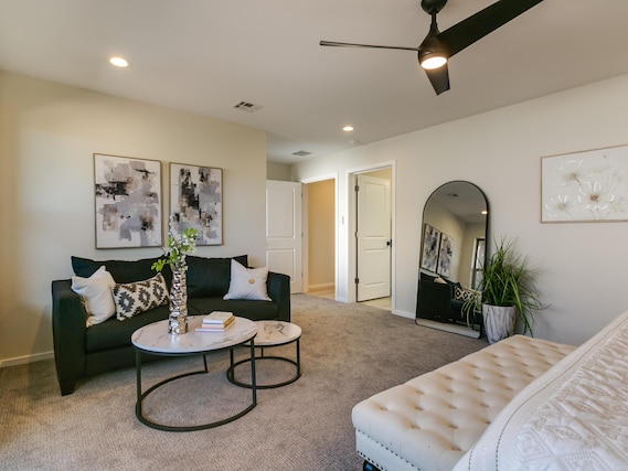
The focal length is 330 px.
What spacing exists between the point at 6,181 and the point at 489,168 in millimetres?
4673

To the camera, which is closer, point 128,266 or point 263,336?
point 263,336

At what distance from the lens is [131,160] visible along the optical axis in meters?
3.32

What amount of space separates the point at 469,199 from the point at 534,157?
743 mm

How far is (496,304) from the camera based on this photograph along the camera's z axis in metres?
3.40

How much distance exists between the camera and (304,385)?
2.44m

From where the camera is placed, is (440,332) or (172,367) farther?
(440,332)

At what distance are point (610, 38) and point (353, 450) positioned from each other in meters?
3.14

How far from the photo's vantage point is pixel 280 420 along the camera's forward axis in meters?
1.99

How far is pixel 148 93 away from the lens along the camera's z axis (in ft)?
10.4

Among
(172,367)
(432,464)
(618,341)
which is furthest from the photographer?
(172,367)

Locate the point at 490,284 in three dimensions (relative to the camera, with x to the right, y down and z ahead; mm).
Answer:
(1774, 490, 3451)

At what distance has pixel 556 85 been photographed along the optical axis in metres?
3.13

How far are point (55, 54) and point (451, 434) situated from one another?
11.4 feet

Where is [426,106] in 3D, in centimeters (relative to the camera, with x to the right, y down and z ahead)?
(118, -137, 359)

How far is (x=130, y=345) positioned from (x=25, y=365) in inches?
43.1

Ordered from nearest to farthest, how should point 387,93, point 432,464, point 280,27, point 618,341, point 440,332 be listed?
point 432,464 < point 618,341 < point 280,27 < point 387,93 < point 440,332

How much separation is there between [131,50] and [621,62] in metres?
3.78

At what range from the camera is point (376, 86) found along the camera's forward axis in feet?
10.1

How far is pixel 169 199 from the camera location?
357cm

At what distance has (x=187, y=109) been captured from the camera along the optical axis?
362 centimetres

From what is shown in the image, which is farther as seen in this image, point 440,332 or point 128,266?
point 440,332

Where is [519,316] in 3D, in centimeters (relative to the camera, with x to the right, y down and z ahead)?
(208, 82, 349)
